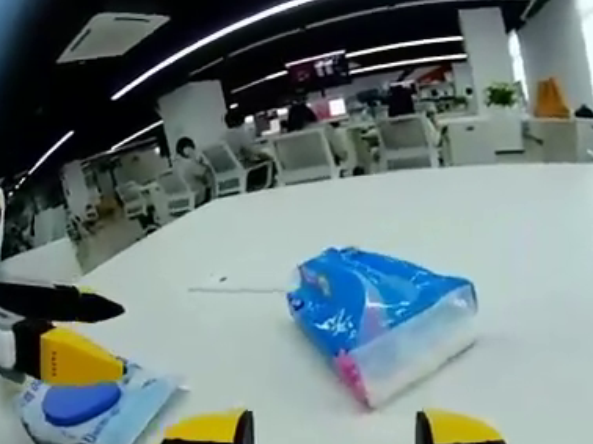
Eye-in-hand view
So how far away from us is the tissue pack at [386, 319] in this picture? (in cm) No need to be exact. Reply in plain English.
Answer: The z-distance from the camera to the tissue pack at [386, 319] is 20 centimeters.
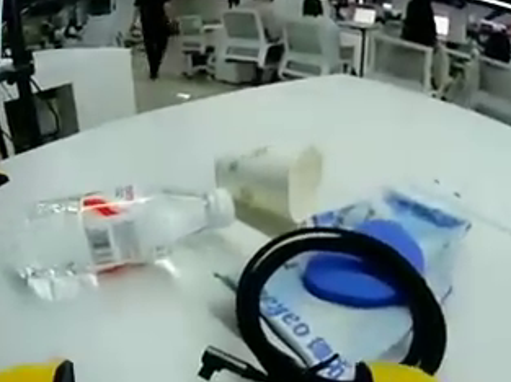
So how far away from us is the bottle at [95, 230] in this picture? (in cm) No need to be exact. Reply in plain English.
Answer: The z-distance from the camera to the bottle at [95, 230] is 23 centimeters.
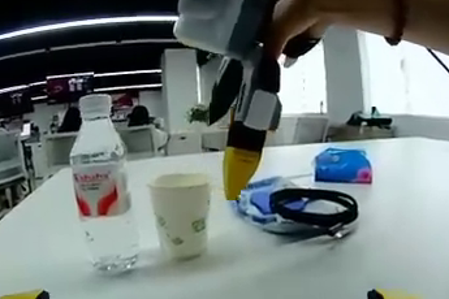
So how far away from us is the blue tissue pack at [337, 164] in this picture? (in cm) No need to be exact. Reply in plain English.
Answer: The z-distance from the camera to the blue tissue pack at [337, 164] is 58 centimeters.
